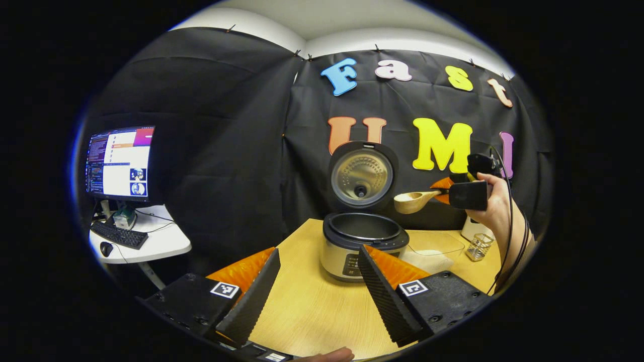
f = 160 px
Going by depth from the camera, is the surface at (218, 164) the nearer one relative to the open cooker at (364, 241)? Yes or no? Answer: No.
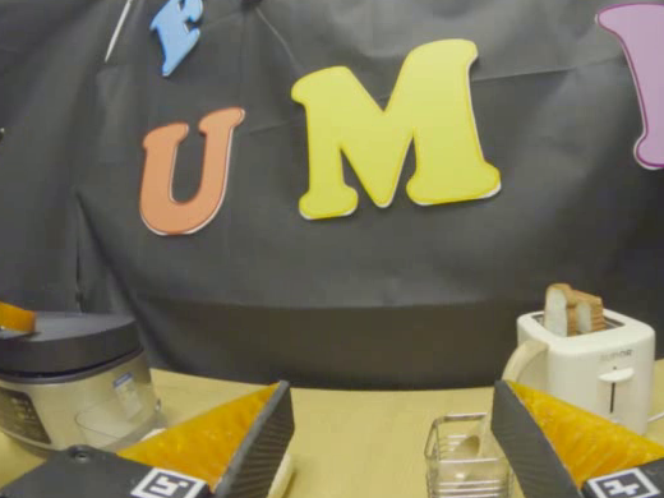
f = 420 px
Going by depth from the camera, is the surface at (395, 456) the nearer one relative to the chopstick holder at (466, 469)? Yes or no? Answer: No.
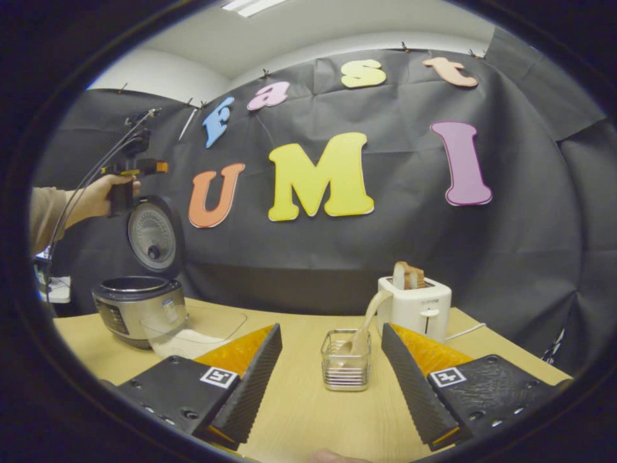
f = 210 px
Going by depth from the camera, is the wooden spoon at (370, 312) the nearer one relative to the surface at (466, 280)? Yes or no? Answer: Yes.
